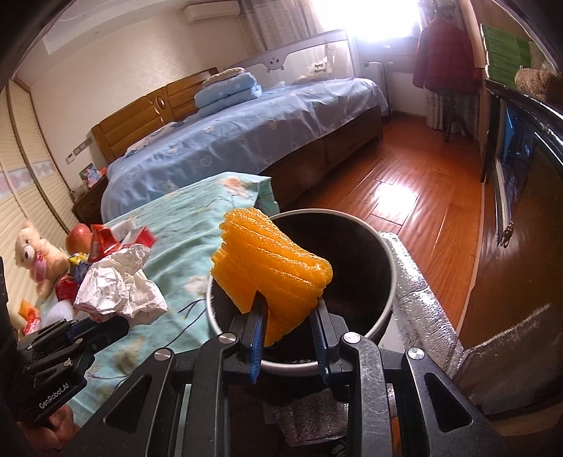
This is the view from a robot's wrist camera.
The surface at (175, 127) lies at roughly 67.5 in from the camera.
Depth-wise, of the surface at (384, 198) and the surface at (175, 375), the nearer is the surface at (175, 375).
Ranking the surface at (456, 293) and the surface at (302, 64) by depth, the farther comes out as the surface at (302, 64).
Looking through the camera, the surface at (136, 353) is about 6.2 in away.
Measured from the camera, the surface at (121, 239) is 12.8 in away.
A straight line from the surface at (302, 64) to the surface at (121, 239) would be 81.1 in long.
